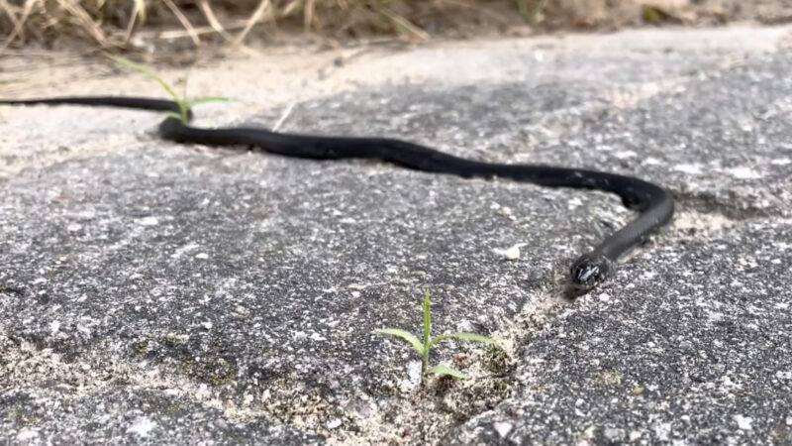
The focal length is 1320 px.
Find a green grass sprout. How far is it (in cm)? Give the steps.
Position in the image: (434, 342)
Opposite edges: (376, 330), (501, 349)
Span in pixels = √((501 − 376)² + (349 − 330)²) = 126 px
Real span ≈ 5.5 cm
Distance from the camera = focal length × real span / span in pixels = 1320 × 5.5 / 126 = 57.6 cm
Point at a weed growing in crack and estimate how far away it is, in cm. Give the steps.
Position in the image: (170, 89)
Opposite edges: (108, 55), (227, 101)
Span in pixels = √((227 − 108)² + (101 − 55)²) = 128 px
Real span ≈ 8.2 cm
Distance from the camera = focal length × real span / span in pixels = 1320 × 8.2 / 128 = 84.6 cm
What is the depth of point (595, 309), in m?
0.616
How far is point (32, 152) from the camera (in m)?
0.794
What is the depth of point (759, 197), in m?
0.726
